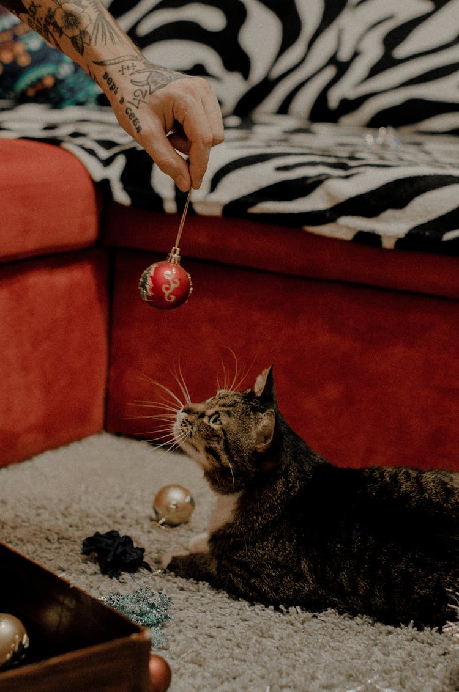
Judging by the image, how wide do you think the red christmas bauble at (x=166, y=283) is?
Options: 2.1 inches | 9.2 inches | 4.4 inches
2.1 inches
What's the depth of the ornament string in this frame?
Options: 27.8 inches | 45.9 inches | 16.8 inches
45.9 inches
